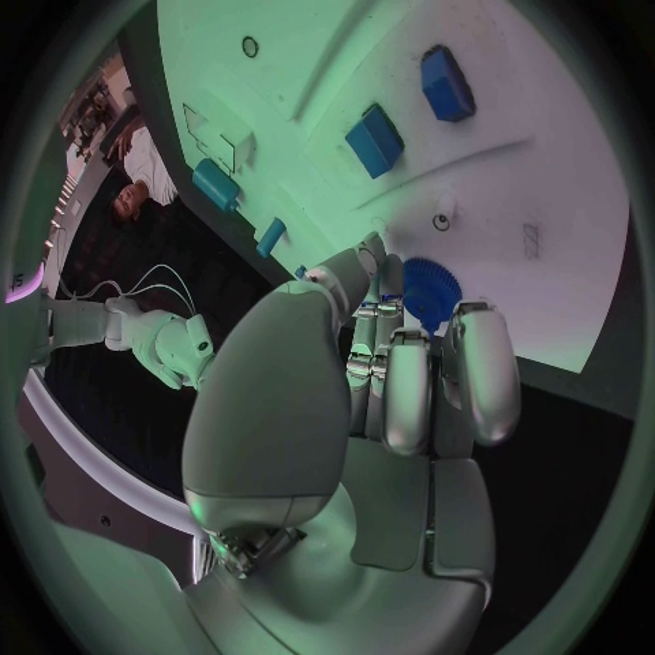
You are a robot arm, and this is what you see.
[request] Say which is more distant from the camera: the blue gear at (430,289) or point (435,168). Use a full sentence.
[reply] Of the blue gear at (430,289) and point (435,168), the one with the larger depth is the blue gear at (430,289).
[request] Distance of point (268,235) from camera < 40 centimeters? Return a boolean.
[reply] True
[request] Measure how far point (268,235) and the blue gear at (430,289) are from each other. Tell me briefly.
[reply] Straight-line distance, point (268,235) to the blue gear at (430,289): 17.0 centimeters.
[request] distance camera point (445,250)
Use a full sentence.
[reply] Relative to the camera, point (445,250) sits at a depth of 11.8 centimeters.
